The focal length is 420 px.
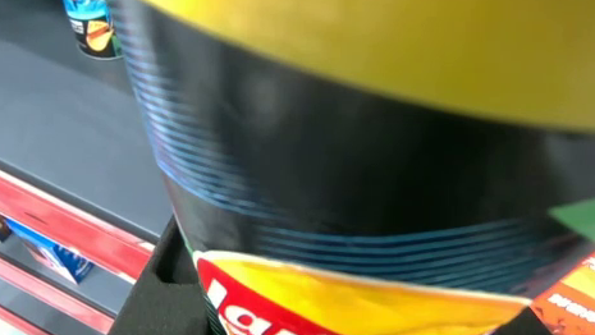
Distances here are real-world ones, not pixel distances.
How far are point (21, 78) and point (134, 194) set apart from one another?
20.0cm

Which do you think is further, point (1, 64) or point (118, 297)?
point (118, 297)

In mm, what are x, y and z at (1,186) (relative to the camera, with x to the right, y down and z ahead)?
(-261, 16, 356)

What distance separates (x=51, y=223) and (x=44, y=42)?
230mm

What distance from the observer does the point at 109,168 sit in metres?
0.366

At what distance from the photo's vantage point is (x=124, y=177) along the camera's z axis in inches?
14.26

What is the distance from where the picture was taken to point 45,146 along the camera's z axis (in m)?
0.374

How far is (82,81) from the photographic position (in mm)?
425

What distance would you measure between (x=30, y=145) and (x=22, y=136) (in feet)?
0.048

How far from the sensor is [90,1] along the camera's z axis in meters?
0.399

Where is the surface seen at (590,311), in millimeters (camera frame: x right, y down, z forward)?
(141, 70, 207)

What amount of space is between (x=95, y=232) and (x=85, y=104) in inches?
5.60

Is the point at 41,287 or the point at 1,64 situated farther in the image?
the point at 41,287

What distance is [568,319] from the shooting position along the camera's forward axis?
0.717ft

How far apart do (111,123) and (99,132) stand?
0.049 ft

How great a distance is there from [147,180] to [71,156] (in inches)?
3.03

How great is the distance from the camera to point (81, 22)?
414mm

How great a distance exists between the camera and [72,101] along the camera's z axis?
16.04 inches

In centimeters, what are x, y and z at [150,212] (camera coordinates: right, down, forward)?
(-12.3, 3.8, 34.4)

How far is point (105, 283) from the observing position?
674 mm
